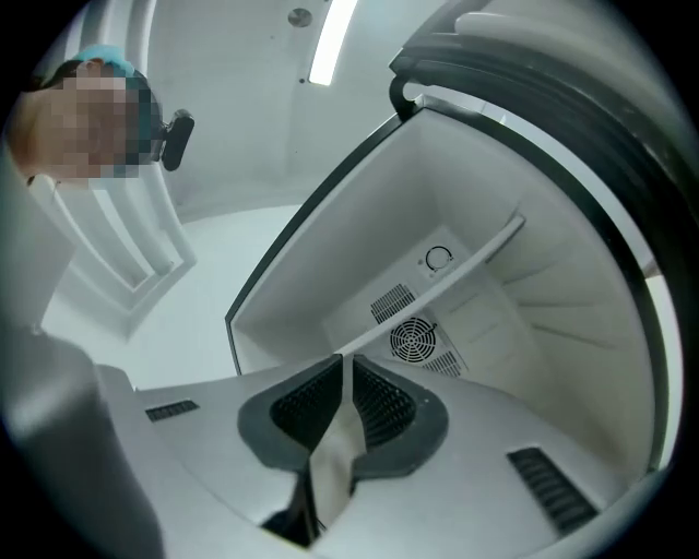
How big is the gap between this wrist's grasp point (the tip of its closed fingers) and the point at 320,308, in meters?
0.237

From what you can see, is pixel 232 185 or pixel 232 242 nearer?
pixel 232 242

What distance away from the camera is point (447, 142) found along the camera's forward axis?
0.100 metres

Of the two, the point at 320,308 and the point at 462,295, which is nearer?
the point at 462,295

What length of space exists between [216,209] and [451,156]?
6.976 feet

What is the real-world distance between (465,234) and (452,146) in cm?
15.8

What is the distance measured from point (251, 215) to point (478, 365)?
1.695m

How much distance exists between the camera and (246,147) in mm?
1432

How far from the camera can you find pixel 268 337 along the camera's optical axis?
0.263 metres

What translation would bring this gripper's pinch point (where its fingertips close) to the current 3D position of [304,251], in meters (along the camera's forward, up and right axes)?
(0.071, 0.081, -0.042)

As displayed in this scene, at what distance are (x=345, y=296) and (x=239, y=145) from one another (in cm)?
221.3

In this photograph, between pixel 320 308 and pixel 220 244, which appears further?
pixel 220 244

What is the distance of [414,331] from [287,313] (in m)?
0.223

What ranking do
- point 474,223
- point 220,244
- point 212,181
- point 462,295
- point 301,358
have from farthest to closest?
1. point 212,181
2. point 220,244
3. point 301,358
4. point 462,295
5. point 474,223

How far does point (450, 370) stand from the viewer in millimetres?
232

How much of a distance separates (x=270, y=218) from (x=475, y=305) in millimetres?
1527

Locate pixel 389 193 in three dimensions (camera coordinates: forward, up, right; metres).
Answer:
(0.163, 0.089, 0.043)

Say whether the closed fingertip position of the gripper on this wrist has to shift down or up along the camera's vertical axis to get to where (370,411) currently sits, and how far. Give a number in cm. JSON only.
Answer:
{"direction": "down", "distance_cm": 2.6}

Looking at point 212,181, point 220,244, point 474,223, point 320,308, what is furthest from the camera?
point 212,181

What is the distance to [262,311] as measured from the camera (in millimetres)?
236

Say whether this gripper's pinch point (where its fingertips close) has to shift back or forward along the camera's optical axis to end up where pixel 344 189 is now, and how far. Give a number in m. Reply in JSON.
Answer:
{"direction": "forward", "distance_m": 0.035}

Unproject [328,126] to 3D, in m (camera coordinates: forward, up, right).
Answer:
(1.650, 1.905, -0.260)

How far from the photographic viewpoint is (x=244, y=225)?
1.216m

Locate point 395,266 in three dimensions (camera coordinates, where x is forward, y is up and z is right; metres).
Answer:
(0.311, 0.020, 0.090)

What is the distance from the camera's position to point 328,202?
0.484ft

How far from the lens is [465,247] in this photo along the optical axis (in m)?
0.243

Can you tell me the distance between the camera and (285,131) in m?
1.477
